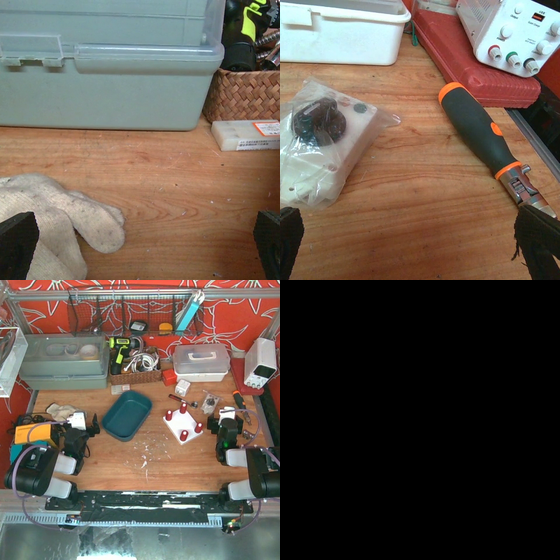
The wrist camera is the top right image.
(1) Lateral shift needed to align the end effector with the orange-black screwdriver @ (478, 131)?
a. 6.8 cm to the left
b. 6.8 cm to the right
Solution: b
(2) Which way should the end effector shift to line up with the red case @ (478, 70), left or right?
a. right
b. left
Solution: a
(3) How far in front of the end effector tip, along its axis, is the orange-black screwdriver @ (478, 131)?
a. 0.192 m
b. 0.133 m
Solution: b
